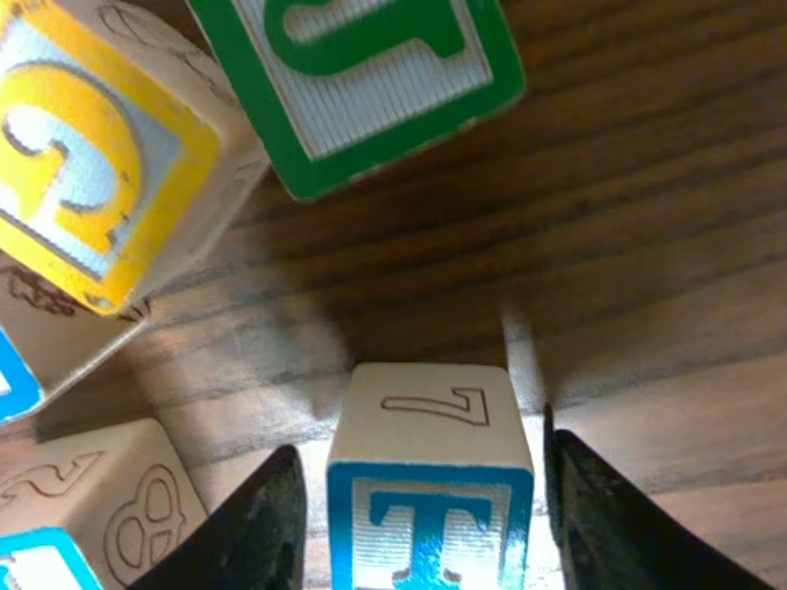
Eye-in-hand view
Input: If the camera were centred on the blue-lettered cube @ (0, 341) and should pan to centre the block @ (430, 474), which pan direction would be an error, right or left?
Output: left
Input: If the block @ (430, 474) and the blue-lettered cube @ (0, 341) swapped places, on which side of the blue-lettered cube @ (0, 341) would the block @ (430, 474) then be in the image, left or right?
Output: left
